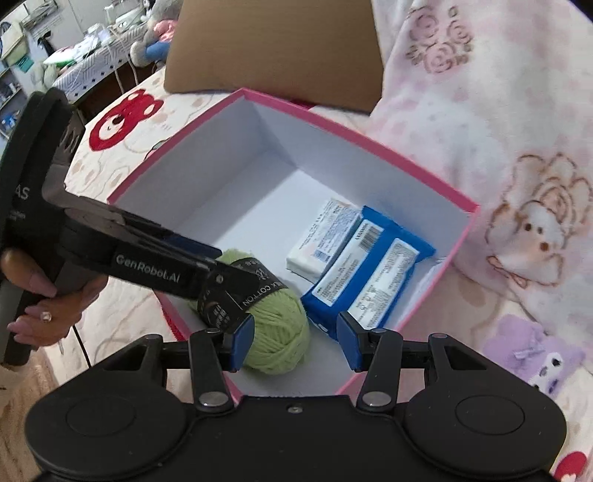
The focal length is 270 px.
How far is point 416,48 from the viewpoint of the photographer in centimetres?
18.8

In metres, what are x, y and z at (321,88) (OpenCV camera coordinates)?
(0.039, -0.246, 0.349)

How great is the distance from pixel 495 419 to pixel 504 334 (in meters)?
0.205

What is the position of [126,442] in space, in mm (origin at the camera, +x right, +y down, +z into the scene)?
(-33, 37, 38)

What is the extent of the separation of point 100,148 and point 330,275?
61.9cm

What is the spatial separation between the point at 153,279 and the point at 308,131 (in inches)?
8.38

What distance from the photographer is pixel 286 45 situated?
1.062 feet

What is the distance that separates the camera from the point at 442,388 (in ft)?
0.184

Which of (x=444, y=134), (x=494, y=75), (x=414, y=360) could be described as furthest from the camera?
(x=444, y=134)

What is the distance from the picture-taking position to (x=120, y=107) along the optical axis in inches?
22.71

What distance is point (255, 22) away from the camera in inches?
12.82

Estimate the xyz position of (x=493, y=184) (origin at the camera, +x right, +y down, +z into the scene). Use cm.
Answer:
(16.8, -6.1, 18.3)

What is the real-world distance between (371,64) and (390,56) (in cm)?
6.2

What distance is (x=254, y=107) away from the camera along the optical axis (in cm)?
29.5

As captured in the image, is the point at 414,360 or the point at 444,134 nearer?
the point at 414,360

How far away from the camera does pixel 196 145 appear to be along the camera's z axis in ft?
0.954

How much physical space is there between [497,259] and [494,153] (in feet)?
0.328

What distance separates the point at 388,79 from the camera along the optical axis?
0.762ft

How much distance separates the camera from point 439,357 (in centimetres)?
7.3

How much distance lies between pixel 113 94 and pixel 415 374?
4.683 feet

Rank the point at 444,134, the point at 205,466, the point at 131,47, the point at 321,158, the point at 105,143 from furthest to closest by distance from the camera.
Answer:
the point at 131,47 > the point at 105,143 > the point at 321,158 > the point at 444,134 > the point at 205,466

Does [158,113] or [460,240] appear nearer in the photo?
[460,240]
